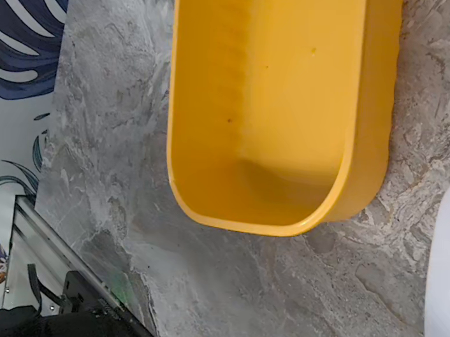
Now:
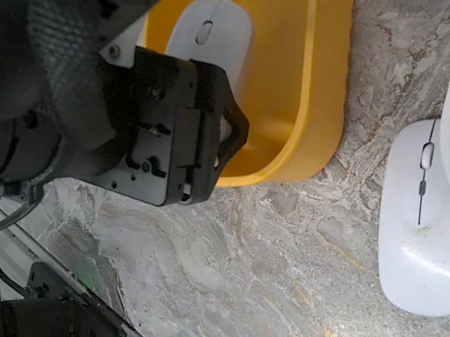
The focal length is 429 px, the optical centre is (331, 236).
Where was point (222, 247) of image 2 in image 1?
[255, 279]
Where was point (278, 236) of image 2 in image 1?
[314, 275]
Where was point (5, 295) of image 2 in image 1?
[42, 306]
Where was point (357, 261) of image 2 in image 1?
[399, 315]
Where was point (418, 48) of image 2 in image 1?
out of view
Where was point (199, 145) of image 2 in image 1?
moved
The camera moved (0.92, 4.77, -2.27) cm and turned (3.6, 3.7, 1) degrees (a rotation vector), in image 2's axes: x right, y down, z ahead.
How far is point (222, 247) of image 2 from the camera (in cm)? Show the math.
Same point in image 1: (255, 279)
Lens distortion: small
Corrected for the turn = (255, 279) rotated by (-3.6, -3.7, -1) degrees = (226, 309)
Parallax in y = 309 − 247 = 62 px
Pixels from centre = 309 − 236 = 73 px
Depth = (focal length × move down − pixels from centre × move ahead) ÷ parallax = (429 × 4.77 − 73 × (-2.27)) ÷ 62 = (2046.33 − (-165.71)) ÷ 62 = 2212.04 ÷ 62 = 35.7 cm
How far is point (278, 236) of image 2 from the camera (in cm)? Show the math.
Same point in image 1: (314, 275)
Lens distortion: small
Corrected for the turn = (314, 275) rotated by (-3.6, -3.7, -1) degrees = (287, 303)
Parallax in y = 303 − 236 = 67 px
Pixels from centre = 303 − 236 = 67 px
Depth = (focal length × move down − pixels from centre × move ahead) ÷ parallax = (429 × 4.77 − 67 × (-2.27)) ÷ 67 = (2046.33 − (-152.09)) ÷ 67 = 2198.42 ÷ 67 = 32.8 cm
